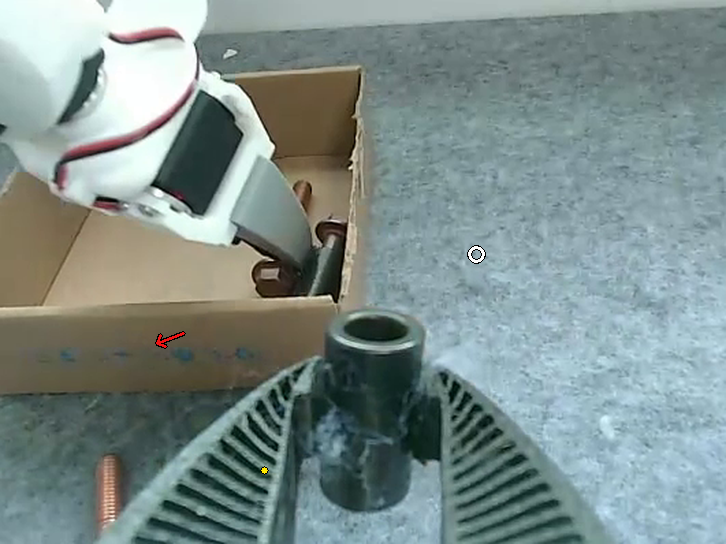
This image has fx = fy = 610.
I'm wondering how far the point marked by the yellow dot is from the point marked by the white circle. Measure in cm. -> 20.7 cm
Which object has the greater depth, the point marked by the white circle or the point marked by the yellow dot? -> the point marked by the white circle
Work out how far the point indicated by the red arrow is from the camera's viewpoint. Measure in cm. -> 23.4 cm
